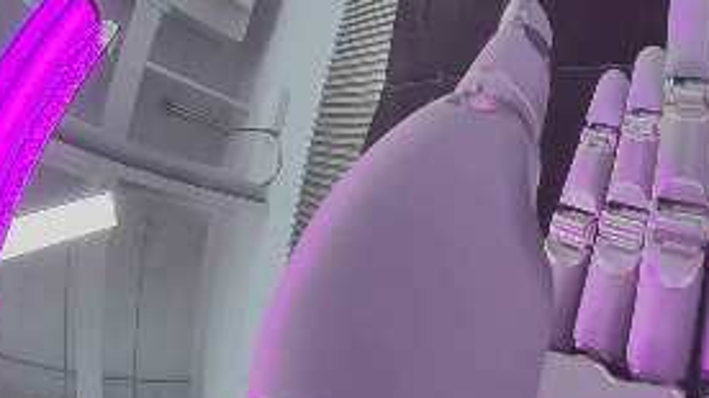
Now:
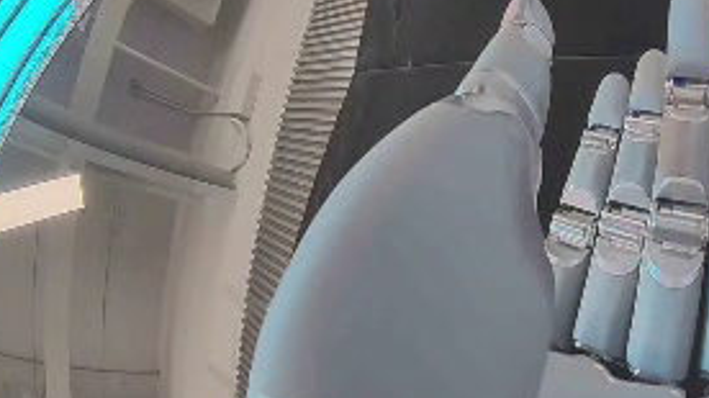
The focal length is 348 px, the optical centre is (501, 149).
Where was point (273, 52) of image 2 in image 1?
[302, 67]
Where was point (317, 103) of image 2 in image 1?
[347, 117]
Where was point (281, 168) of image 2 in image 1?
[310, 181]
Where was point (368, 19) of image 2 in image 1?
[396, 31]
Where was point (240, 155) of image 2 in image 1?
[271, 169]
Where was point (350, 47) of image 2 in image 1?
[380, 60]
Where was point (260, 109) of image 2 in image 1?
[291, 123]
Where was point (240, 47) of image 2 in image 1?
[269, 63]
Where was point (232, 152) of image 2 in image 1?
[263, 167]
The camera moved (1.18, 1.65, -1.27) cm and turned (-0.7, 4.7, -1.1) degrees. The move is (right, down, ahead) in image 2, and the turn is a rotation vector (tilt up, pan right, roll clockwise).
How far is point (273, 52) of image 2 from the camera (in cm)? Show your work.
In image 1: (302, 67)
Lens distortion: too large to triangulate
Estimated depth: about 151.4 cm
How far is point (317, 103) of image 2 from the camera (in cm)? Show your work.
In image 1: (347, 117)
Lens distortion: too large to triangulate
Estimated depth: about 127.9 cm
